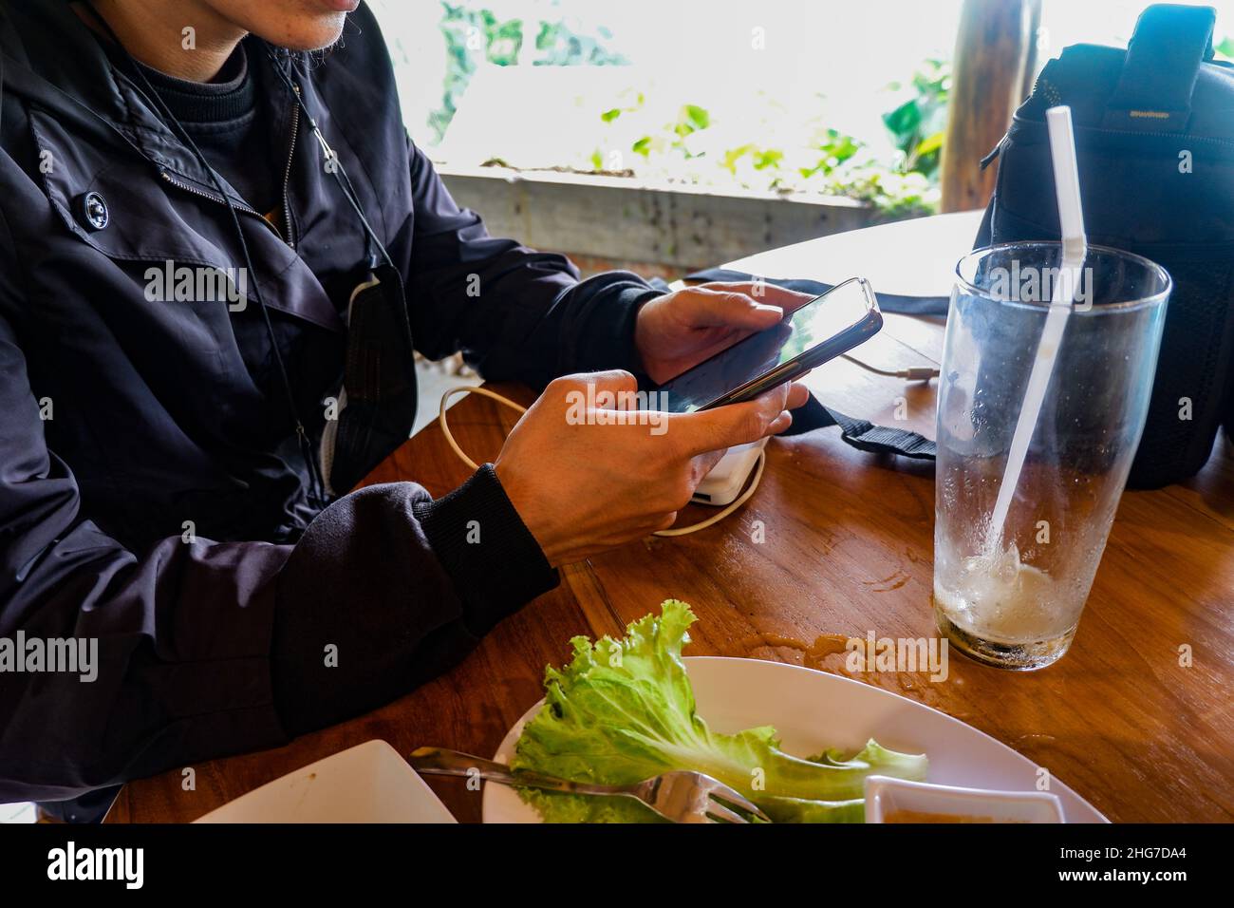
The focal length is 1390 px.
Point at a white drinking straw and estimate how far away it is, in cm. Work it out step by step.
Position in the image: (1053, 317)
Opposite edges: (994, 551), (1068, 110)
Size in the image = √((1068 - 994)² + (551 - 110)²) = 447 px
Actual size ≈ 16.2 cm
Distance = focal length · actual size / size in the image = 1390 · 16.2 / 447 = 50.4 cm
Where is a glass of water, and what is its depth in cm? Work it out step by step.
Position in the image: (1060, 457)
Opposite edges: (998, 665), (1060, 246)
Size in the image = √((1060 - 998)² + (665 - 246)²) = 424 px
Actual size ≈ 16.1 cm
Distance = focal length · actual size / size in the image = 1390 · 16.1 / 424 = 52.8 cm
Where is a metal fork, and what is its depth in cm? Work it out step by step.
Position in the image: (649, 792)
Opposite edges: (407, 760), (765, 814)
Size in the image = √((765 - 407)² + (814 - 760)²) = 362 px
Actual size ≈ 12.2 cm
Distance = focal length · actual size / size in the image = 1390 · 12.2 / 362 = 46.8 cm
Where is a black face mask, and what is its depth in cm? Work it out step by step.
Position in the image: (373, 383)
Opposite edges: (350, 487), (393, 267)
Size in the image = √((393 - 350)² + (487 - 267)²) = 224 px
Actual size ≈ 13.3 cm
Distance = focal length · actual size / size in the image = 1390 · 13.3 / 224 = 82.5 cm
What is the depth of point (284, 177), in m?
0.769
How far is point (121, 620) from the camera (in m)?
0.539
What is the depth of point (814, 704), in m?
0.516
